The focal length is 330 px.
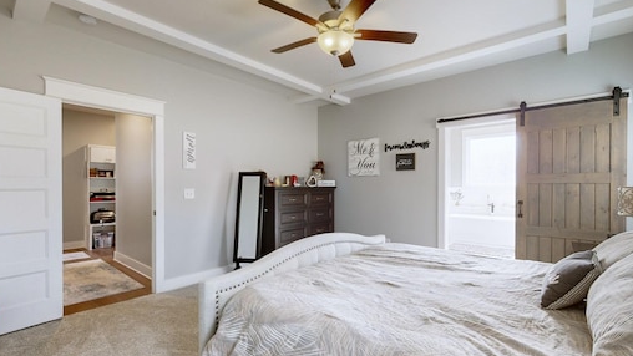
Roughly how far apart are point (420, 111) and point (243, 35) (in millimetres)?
2491

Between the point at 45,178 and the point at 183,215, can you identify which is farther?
the point at 183,215

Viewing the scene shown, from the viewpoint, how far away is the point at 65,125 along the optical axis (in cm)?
605

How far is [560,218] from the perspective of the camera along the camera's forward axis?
10.8 ft

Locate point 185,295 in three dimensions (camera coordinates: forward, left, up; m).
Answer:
(3.53, 1.42, -1.28)

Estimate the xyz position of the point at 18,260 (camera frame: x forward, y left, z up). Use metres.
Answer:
(2.71, 2.43, -0.68)

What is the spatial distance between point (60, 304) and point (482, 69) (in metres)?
4.99

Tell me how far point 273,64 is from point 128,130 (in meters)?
2.50

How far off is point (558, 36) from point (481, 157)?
3633 mm

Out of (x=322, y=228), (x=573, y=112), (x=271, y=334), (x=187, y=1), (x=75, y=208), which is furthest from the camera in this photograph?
(x=75, y=208)

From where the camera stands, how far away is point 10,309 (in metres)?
2.65

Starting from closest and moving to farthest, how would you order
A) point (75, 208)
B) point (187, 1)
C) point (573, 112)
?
point (187, 1) < point (573, 112) < point (75, 208)

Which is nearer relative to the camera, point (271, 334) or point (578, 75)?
point (271, 334)

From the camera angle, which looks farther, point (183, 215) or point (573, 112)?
point (183, 215)

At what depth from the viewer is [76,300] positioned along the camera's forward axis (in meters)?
3.40

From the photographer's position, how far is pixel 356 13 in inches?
87.0

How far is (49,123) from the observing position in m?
2.90

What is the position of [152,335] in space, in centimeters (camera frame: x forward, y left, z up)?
(260, 131, -126)

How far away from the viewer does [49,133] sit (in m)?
2.90

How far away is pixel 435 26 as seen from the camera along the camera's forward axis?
2.93m

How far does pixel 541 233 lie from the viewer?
3.41 meters

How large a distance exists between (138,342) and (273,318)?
1694 millimetres

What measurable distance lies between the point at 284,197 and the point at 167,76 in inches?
78.6
